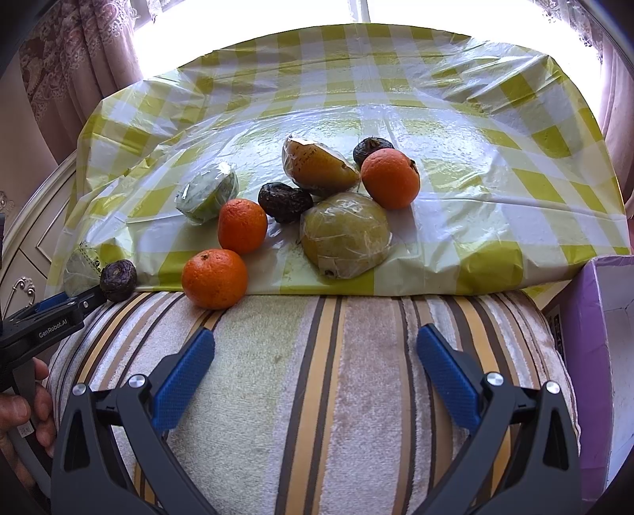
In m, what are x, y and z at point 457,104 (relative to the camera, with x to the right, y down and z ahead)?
(0.252, -0.279, 0.315)

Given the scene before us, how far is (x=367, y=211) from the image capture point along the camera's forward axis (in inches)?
5.60

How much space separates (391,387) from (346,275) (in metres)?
0.07

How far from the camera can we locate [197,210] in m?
0.17

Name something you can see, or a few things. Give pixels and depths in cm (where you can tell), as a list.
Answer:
- striped towel (317, 396): 8.6 cm
- purple box (594, 357)

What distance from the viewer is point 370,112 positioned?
30.4cm

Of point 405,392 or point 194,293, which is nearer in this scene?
point 405,392

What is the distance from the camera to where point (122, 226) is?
8.88 inches

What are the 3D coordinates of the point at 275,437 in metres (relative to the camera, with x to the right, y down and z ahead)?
(-0.015, 0.066, 0.073)

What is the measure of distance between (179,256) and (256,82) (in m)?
0.50

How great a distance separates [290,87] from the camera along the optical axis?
0.44m

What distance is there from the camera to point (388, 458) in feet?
0.21

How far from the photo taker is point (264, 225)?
15.7cm

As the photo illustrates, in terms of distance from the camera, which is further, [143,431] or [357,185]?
[357,185]

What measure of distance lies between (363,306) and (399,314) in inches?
0.79

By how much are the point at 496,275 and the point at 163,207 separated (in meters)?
0.32

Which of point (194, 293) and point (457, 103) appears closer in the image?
point (194, 293)

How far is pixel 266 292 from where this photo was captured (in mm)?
147
